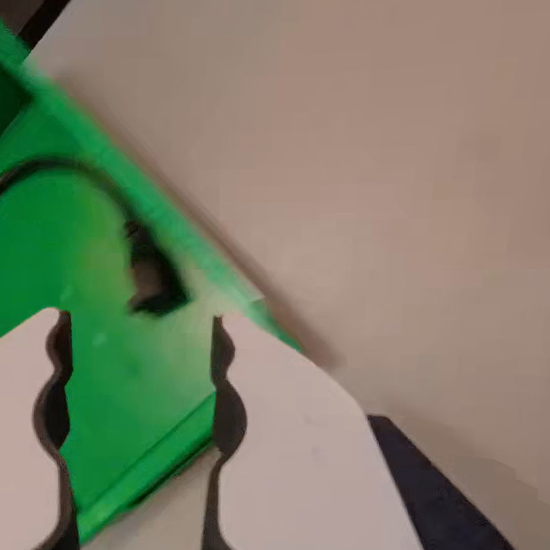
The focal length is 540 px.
- viewer distance to the plug at (152, 275): 33.0 centimeters
- point (29, 534) distance from viewpoint: 6.1 centimeters
- depth to point (277, 243): 34.8 centimeters
- additional distance point (69, 7) beyond point (463, 456): 9.4 centimeters
- further back: point (47, 516) or point (537, 337): point (537, 337)
- Distance (point (520, 85), the plug at (152, 275)): 21.7 centimeters
